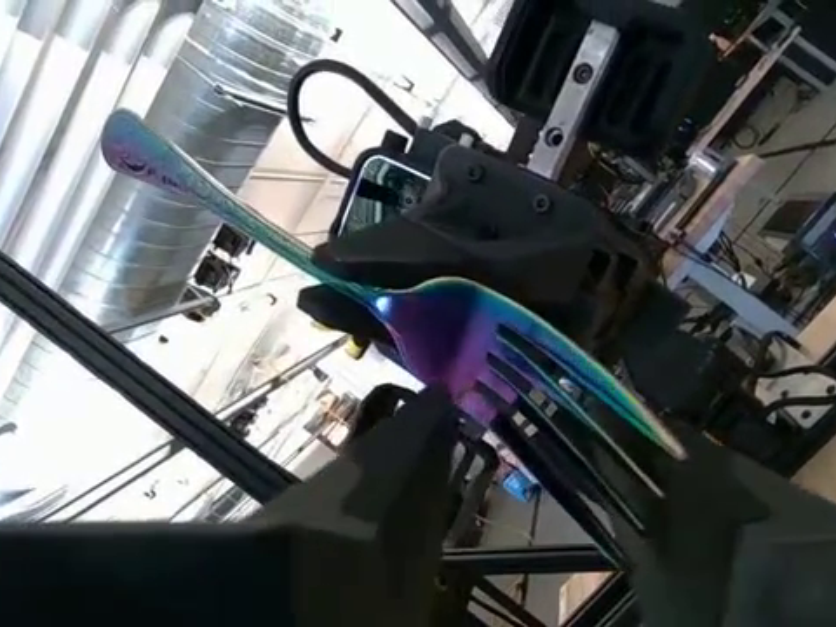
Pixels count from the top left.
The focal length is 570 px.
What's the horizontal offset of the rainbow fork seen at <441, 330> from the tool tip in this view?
left by 1.7 cm
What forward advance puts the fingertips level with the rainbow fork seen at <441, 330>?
1.6 cm
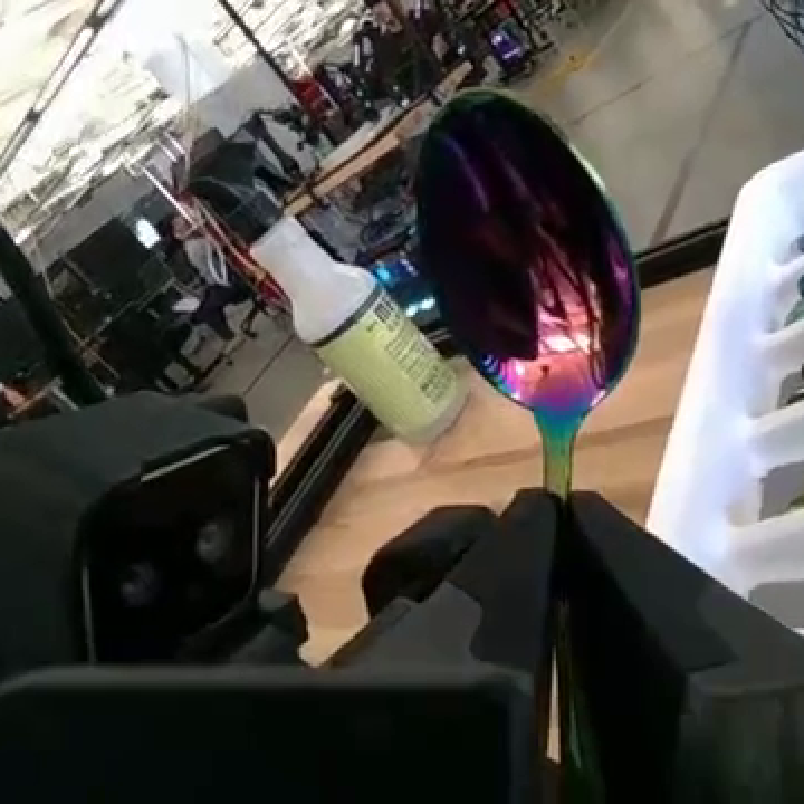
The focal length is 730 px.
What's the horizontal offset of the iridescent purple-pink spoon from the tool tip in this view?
left by 0.6 cm
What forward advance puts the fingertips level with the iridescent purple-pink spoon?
1.3 cm
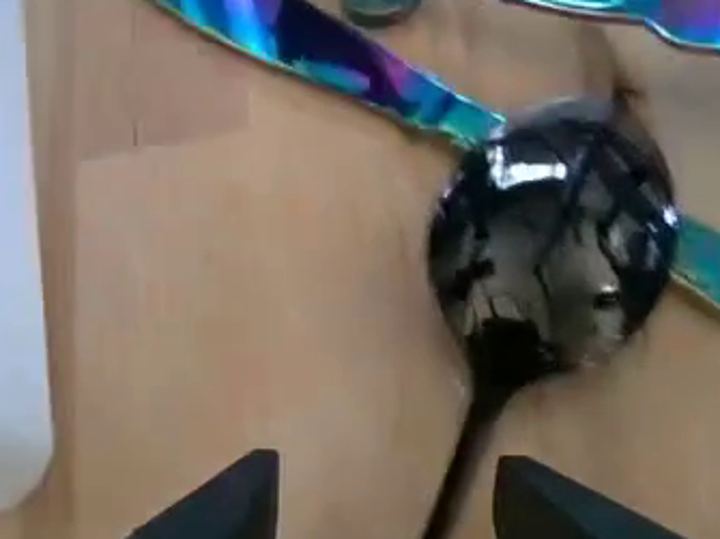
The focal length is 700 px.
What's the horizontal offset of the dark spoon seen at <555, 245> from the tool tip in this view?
right by 3.1 cm
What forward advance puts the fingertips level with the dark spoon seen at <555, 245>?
2.7 cm
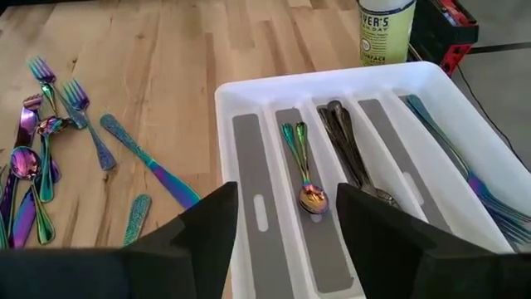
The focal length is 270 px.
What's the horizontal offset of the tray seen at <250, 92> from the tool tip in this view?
left by 3.0 cm
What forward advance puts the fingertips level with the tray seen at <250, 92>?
26.4 cm
